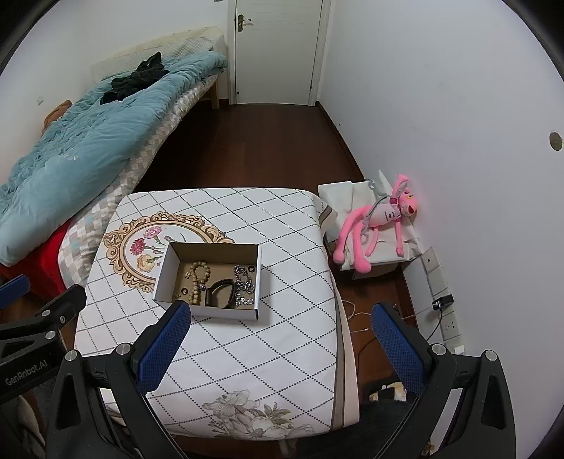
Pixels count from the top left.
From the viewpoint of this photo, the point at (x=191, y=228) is 481 millimeters away.
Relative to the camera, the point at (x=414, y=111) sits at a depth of 648 millimeters.
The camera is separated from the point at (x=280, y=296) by 404 millimeters.
